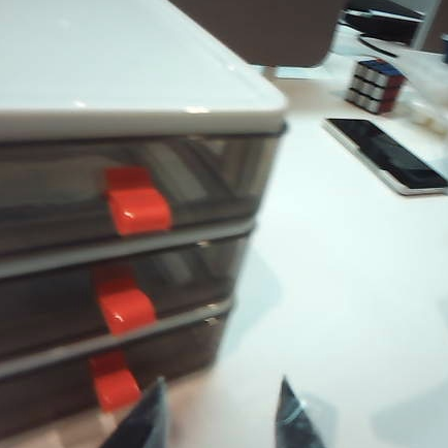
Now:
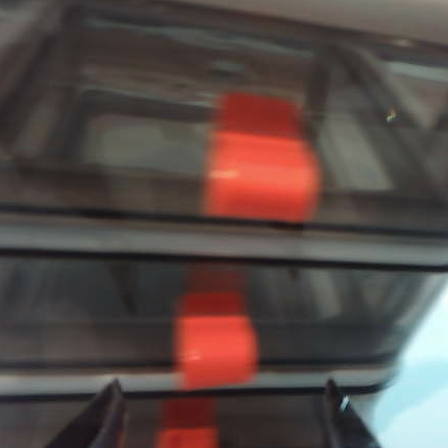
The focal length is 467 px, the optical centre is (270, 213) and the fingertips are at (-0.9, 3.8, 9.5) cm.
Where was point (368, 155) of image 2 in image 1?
[190, 177]
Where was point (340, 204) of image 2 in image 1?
[182, 212]
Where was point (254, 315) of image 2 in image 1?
[142, 288]
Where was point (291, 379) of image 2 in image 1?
[174, 321]
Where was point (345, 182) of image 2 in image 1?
[181, 197]
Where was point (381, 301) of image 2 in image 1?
[216, 262]
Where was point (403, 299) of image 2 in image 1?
[227, 258]
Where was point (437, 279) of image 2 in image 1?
[242, 241]
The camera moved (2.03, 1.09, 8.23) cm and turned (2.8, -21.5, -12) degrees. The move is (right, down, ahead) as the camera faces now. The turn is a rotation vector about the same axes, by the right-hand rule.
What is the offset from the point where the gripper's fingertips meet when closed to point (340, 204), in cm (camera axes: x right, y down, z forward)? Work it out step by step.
In image 1: (182, 212)
Lens distortion: small
Corrected for the turn = (182, 212) rotated by (-2.8, 21.5, 12) degrees = (358, 235)
Parallax in y = 235 − 204 = 31 px
Pixels from centre = 235 − 213 = 22 px
Depth = (focal length × move down − pixels from centre × move ahead) ÷ parallax = (467 × 1.09 − 22 × 8.23) ÷ 31 = (509.03 − 181.06) ÷ 31 = 327.97 ÷ 31 = 10.6 cm
Right of the camera = (x − centre x) × depth ÷ focal length = (340 − 270) × 10.6 ÷ 467 = 1.6 cm
Down from the camera = (y − centre y) × depth ÷ focal length = (204 − 213) × 10.6 ÷ 467 = -0.2 cm
From the fingertips = (right, down, depth) − fingertips = (1.6, -0.2, 10.6) − (-0.9, 3.8, 9.5) = (2.5, -4.0, 1.1) cm
Between the fingers? no
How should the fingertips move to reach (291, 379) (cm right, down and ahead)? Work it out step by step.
In image 1: (174, 321)
Lens distortion: small
Corrected for the turn = (174, 321) rotated by (-2.8, 21.5, 12) degrees = (327, 340)
Parallax in y = 340 − 379 = -39 px
Pixels from centre = 340 − 213 = 127 px
Depth = (focal length × move down − pixels from centre × move ahead) ÷ parallax = (467 × 1.09 − 127 × 8.23) ÷ (-39) = (509.03 − 1045.21) ÷ (-39) = -536.18 ÷ (-39) = 13.7 cm
Right of the camera = (x − centre x) × depth ÷ focal length = (291 − 270) × 13.7 ÷ 467 = 0.6 cm
Down from the camera = (y − centre y) × depth ÷ focal length = (379 − 213) × 13.7 ÷ 467 = 4.9 cm
From the fingertips = (right, down, depth) − fingertips = (0.6, 4.9, 13.7) − (-0.9, 3.8, 9.5) = (1.5, 1.1, 4.2) cm
Between the fingers? no
